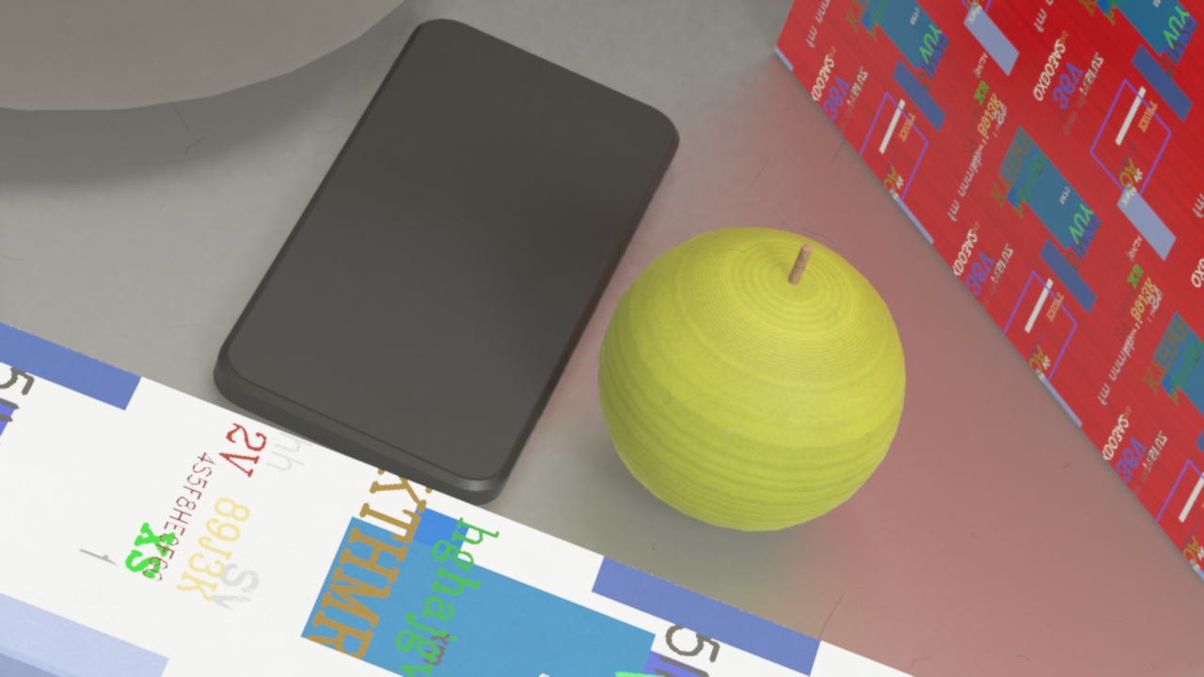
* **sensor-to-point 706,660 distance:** 30.2 inches
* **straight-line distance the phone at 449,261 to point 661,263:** 2.5 inches
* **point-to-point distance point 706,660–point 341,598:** 2.4 inches
